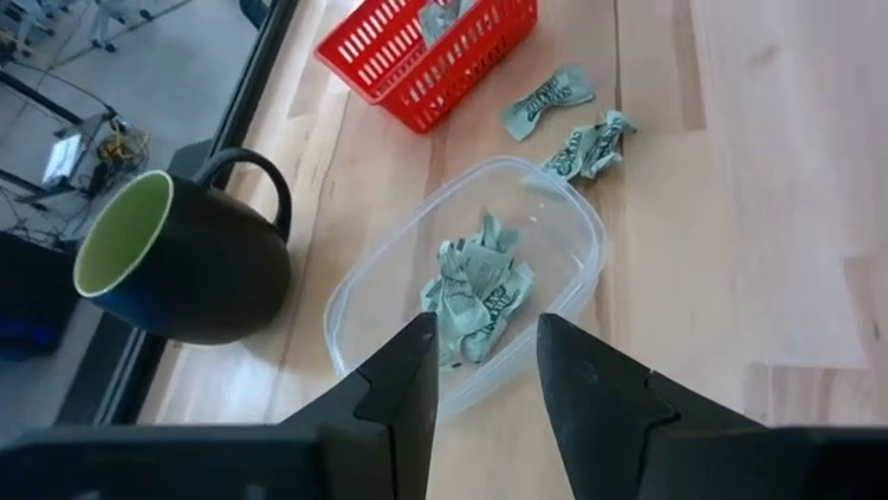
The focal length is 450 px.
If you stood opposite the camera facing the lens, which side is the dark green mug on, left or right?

right

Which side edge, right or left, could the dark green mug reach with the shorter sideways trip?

left

